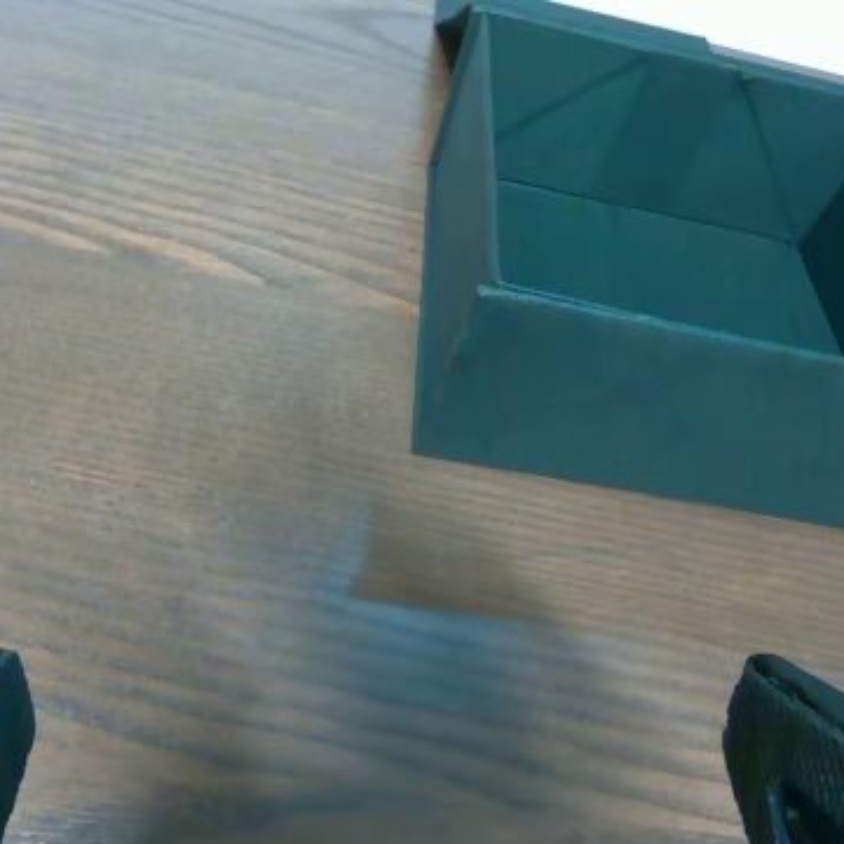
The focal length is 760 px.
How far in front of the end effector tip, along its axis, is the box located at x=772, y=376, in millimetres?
Something like 135 mm.
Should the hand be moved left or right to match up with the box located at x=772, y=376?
Hmm, right.
